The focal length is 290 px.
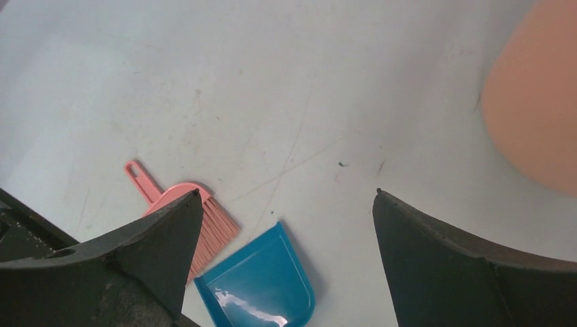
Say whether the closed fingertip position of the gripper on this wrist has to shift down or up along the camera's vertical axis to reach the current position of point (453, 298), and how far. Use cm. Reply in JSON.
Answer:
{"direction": "down", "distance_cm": 1.9}

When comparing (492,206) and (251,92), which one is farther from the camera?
(251,92)

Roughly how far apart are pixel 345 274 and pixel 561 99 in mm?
251

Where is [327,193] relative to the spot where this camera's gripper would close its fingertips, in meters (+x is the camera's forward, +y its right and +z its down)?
(0.210, 0.046, 0.020)

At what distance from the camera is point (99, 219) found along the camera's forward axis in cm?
41.4

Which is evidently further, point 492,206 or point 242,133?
point 242,133

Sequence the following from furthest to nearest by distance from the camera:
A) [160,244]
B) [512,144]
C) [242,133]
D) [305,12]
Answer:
1. [305,12]
2. [242,133]
3. [512,144]
4. [160,244]

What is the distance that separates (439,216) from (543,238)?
0.331 ft

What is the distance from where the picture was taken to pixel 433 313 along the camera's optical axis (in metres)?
0.086

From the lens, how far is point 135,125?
443 mm

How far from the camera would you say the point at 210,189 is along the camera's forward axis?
392 mm

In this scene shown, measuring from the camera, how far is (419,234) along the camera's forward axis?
0.312ft

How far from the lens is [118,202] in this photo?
0.415m

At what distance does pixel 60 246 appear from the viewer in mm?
417

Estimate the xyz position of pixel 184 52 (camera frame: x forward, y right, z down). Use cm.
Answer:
(45.9, -16.7, -17.5)

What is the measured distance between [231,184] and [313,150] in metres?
0.116

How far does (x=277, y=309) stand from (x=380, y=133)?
0.244m

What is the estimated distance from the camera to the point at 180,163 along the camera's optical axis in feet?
1.347

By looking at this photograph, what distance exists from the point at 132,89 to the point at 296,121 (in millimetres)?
275

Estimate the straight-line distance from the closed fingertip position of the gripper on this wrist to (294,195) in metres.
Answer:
0.219

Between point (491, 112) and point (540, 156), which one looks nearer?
point (540, 156)

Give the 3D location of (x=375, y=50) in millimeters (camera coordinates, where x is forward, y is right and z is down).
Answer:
(396, 115, -153)

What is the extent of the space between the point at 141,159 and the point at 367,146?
318 millimetres

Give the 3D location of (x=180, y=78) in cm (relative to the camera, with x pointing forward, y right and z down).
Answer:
(44.8, -16.9, -13.1)

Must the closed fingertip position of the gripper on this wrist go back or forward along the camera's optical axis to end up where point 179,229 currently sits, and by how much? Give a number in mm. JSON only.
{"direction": "back", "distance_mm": 34}

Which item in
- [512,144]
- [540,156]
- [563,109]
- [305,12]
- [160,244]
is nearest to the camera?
[160,244]

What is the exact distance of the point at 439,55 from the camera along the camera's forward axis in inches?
14.81
